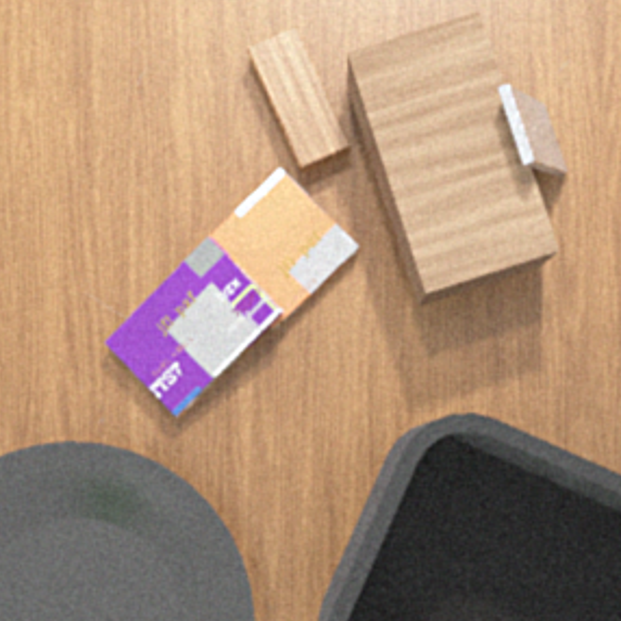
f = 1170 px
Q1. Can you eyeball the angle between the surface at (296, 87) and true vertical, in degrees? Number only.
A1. 90

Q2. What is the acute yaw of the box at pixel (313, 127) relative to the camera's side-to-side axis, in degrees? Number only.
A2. 66

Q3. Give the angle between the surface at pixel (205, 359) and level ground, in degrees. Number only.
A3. 9

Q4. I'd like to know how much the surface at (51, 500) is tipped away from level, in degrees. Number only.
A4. 23

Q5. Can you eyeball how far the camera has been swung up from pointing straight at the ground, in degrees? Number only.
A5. 7

